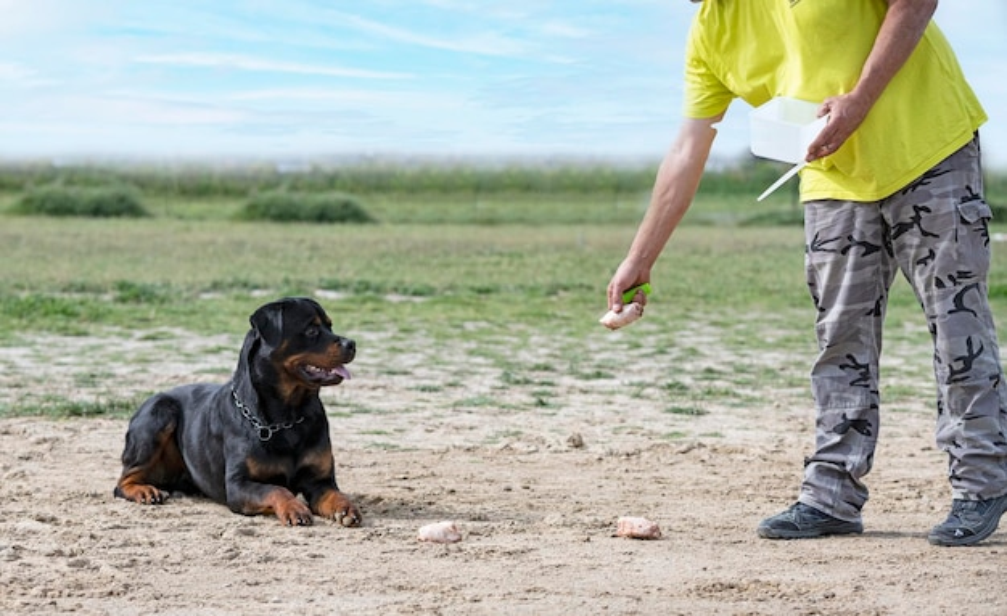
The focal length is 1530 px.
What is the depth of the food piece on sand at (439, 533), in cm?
564.5
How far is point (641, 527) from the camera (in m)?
5.699
